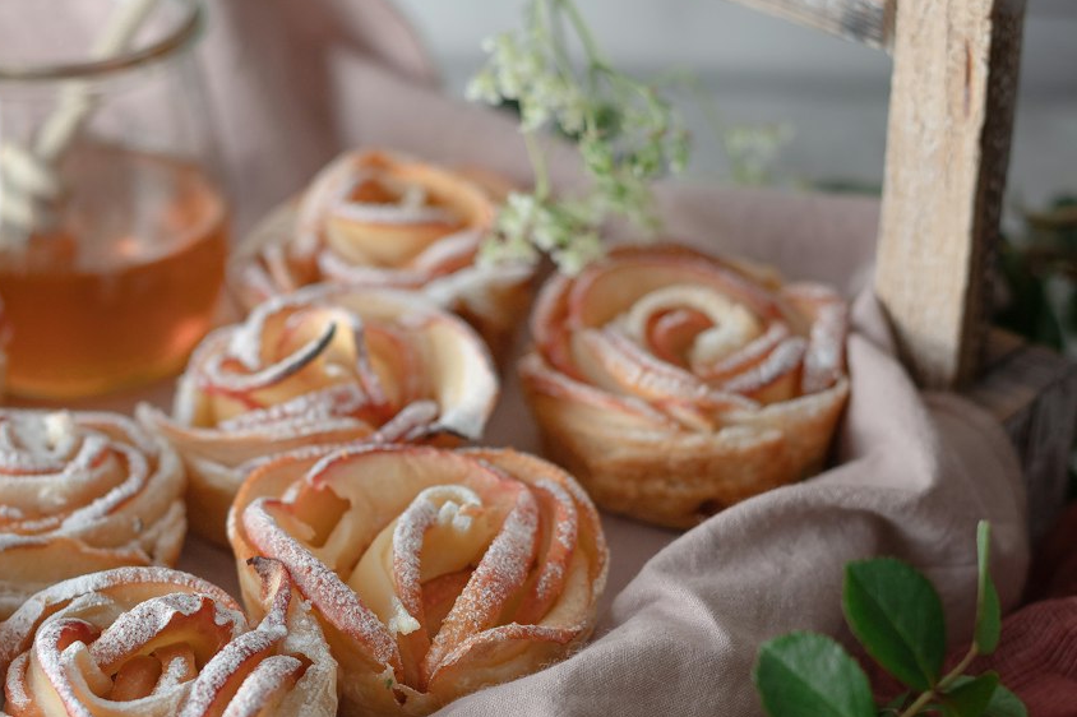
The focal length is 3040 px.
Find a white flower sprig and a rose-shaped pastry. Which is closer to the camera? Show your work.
White flower sprig: at (582, 115), depth ≈ 69.0 cm
Rose-shaped pastry: at (425, 567), depth ≈ 61.2 cm
Depths: 61.2 < 69.0
Closer: rose-shaped pastry
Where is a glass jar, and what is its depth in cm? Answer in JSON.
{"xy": [72, 202], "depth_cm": 72.4}
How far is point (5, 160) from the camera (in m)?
0.711
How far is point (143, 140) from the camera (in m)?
0.741
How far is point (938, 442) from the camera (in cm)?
65.0
